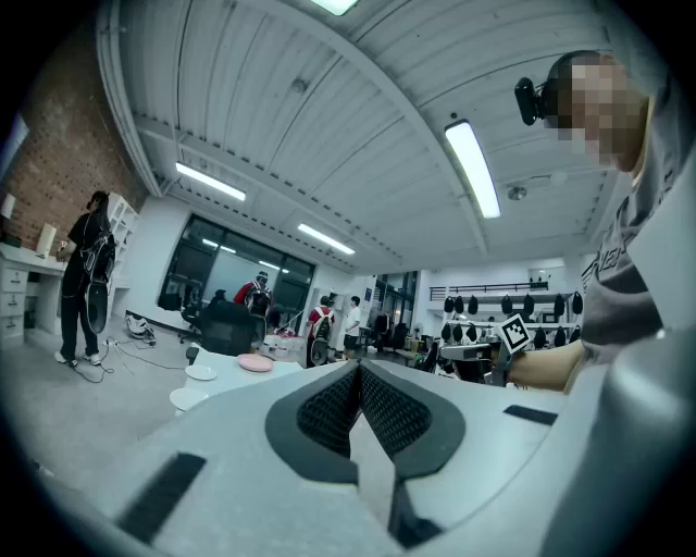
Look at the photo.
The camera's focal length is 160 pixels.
Give an estimate of the distance between pixel column 298, row 311 and pixel column 399, row 345. I need it in cm. Roughly is fine. Format: JSON
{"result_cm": 344}
What distance separates pixel column 436, row 165 from the camera (cm)? Roughly is fine. Format: JSON
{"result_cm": 151}
What's the range from the camera to pixel column 203, row 235 (cm)? Roughly is fine. Format: JSON
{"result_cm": 310}
the depth at pixel column 301, row 232 (cm)? Roughly is fine. Format: JSON
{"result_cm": 379}
What's the extra depth of pixel column 399, row 345 beyond pixel column 212, row 271 (cm)? Roughly is fine. Format: JSON
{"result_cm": 197}
From where this photo was taken, how far away is pixel column 298, row 311 (cm)? Roughly is fine. Format: JSON
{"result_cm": 460}
What's the z-distance of pixel column 317, row 269 from the camera (cm)? Roughly is fine. Format: JSON
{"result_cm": 479}
what is distance between pixel column 203, row 235 and pixel column 212, row 271
I need it in cm. Roughly is fine. Format: JSON
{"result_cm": 92}
